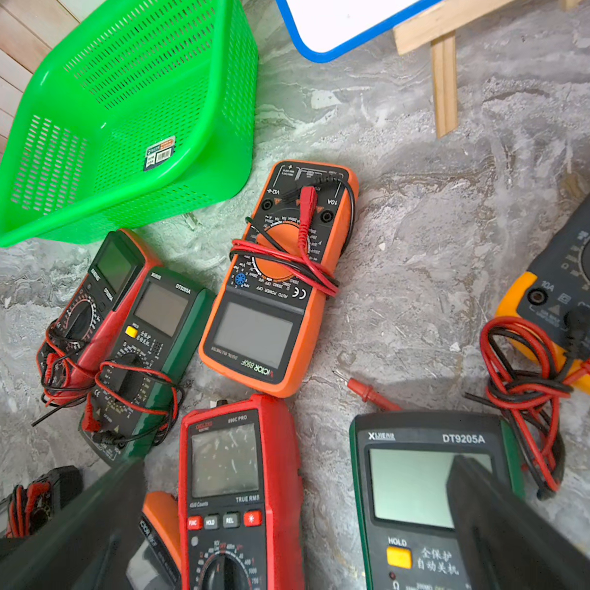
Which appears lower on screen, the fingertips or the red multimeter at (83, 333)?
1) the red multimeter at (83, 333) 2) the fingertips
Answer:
2)
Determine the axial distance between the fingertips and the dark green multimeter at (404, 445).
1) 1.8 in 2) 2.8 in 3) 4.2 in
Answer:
2)
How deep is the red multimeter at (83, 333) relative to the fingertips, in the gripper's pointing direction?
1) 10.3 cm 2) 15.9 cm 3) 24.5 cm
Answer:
3)
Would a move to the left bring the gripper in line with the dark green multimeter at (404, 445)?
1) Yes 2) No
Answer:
2)
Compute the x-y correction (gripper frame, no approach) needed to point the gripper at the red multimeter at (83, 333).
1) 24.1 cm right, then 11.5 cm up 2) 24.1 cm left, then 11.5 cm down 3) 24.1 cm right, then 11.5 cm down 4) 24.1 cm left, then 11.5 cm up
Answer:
2)
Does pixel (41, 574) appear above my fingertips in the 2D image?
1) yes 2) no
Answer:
2)
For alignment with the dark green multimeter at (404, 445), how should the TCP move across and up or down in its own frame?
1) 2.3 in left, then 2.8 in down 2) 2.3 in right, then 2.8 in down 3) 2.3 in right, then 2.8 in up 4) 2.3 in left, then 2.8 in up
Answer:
2)
